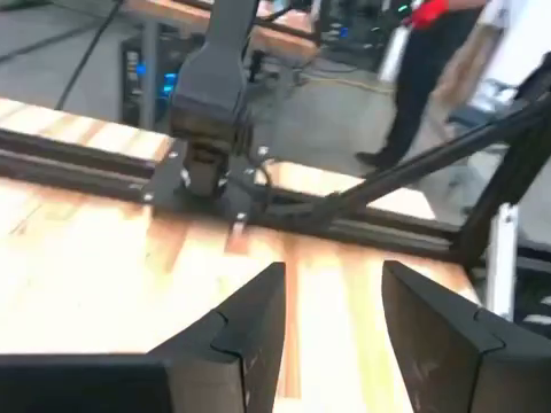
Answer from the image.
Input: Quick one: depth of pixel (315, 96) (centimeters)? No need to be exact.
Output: 364 centimeters
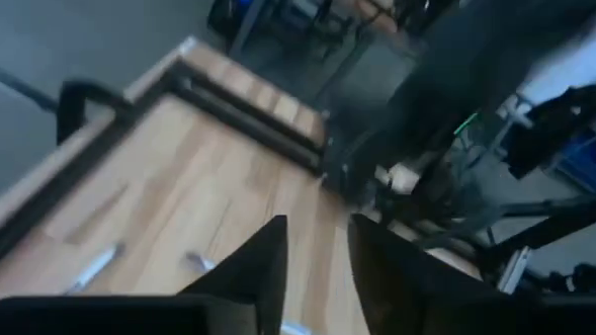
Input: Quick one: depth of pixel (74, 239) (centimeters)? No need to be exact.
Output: 34 centimeters
